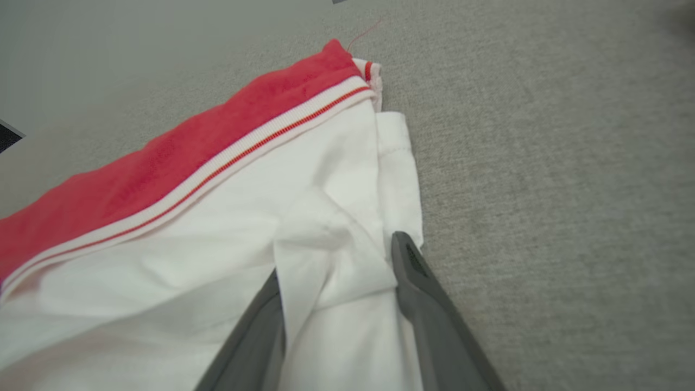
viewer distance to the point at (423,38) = 15.4 centimeters
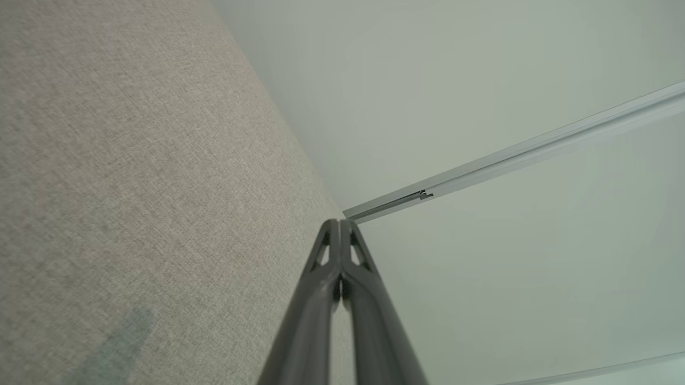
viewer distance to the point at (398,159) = 70.6 centimeters
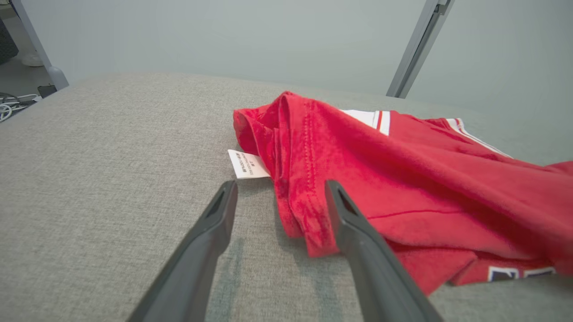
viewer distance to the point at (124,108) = 23.9 centimeters
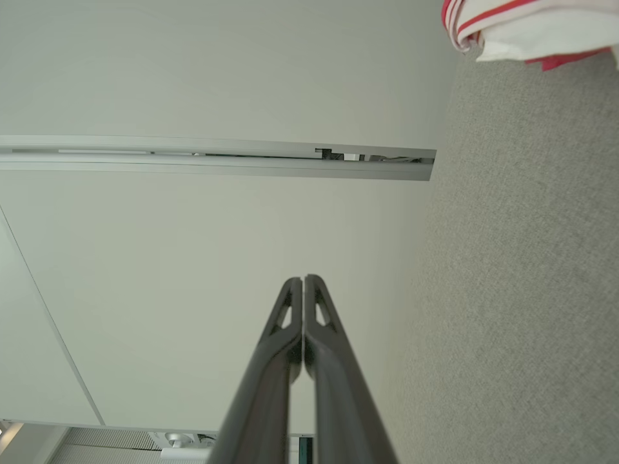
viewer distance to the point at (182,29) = 58.5 centimeters
